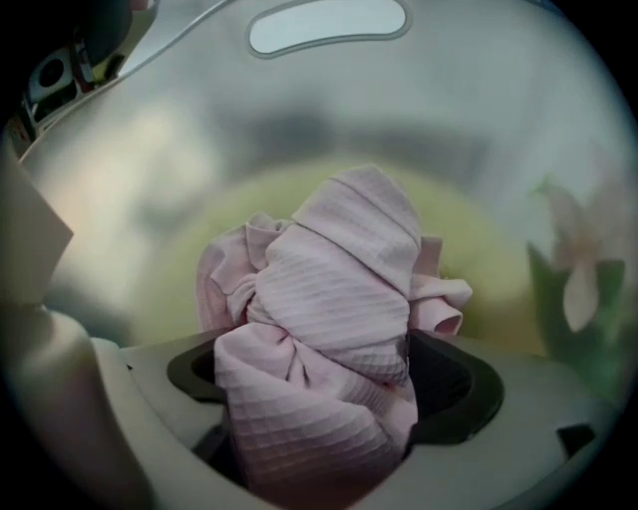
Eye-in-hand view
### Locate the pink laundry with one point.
(339, 290)

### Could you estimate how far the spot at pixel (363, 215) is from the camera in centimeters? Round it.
10 centimeters.

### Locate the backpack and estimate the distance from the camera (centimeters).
Can't see any backpack.

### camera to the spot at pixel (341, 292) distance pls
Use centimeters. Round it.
8 centimeters.

